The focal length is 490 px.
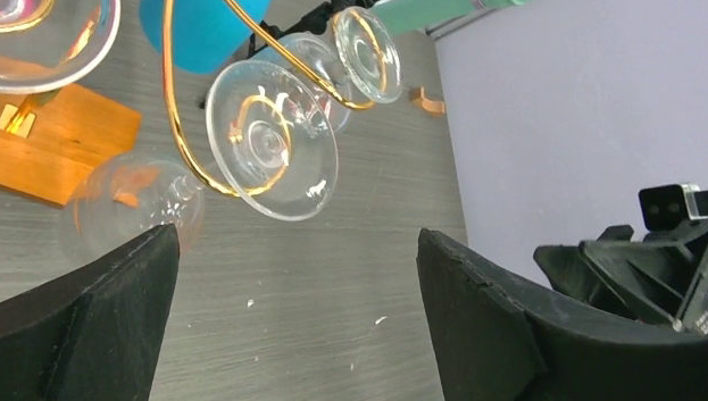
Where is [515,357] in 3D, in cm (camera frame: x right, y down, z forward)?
(2.7, 2.6, 8.6)

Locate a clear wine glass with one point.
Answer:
(272, 140)

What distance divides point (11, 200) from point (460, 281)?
1.444 feet

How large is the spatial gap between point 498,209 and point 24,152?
0.797 m

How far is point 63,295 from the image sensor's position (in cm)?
8.5

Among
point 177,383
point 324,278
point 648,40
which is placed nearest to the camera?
point 177,383

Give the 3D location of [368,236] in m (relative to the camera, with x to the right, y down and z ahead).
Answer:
(0.020, 0.054, 0.755)

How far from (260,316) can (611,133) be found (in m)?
0.643

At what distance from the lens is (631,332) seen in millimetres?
75

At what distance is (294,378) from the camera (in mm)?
599

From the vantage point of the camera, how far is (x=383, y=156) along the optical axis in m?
0.828

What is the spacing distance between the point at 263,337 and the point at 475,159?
0.599 metres

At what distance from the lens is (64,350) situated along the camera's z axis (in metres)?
0.077

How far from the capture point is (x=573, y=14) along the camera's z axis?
89.1cm

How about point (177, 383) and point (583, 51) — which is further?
point (583, 51)

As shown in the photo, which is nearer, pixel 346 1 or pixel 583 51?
pixel 346 1

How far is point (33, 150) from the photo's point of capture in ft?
1.343

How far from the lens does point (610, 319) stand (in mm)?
85
